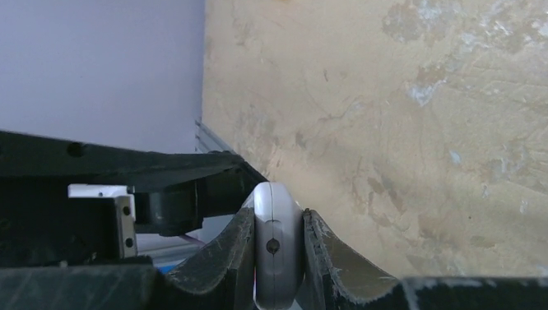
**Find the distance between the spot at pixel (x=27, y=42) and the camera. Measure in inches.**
23.8 in

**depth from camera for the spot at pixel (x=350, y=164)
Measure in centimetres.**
29.7 cm

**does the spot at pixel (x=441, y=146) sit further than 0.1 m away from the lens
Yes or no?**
yes

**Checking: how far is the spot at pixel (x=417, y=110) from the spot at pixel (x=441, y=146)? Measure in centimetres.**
3.0 cm

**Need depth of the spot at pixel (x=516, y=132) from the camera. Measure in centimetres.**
17.3 cm

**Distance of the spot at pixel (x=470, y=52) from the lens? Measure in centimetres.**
19.2 cm

